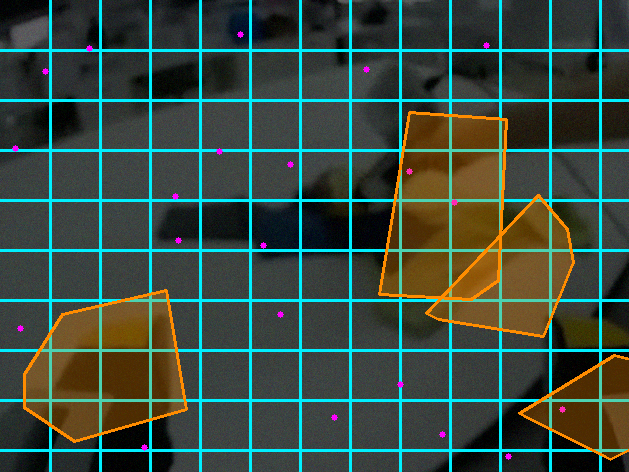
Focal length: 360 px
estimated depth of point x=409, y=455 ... 23.6 centimeters.
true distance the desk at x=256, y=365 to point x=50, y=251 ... 42.3 centimeters.
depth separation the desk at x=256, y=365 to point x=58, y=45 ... 136.9 centimeters.
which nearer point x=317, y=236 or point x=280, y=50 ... Point x=317, y=236.
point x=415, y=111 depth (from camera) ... 33.1 centimeters.
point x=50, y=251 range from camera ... 48.6 centimeters.
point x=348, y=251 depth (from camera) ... 44.0 centimeters.
